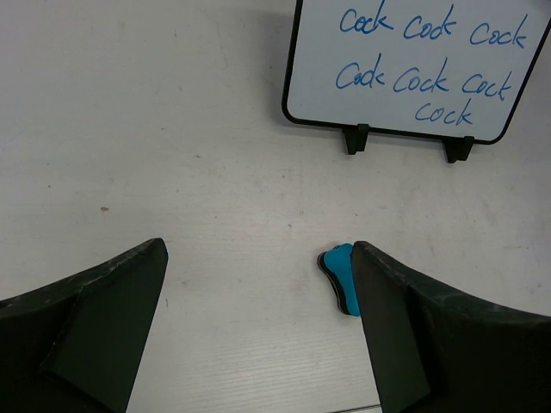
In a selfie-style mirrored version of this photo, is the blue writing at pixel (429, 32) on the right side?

no

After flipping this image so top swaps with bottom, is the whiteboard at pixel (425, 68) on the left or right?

right

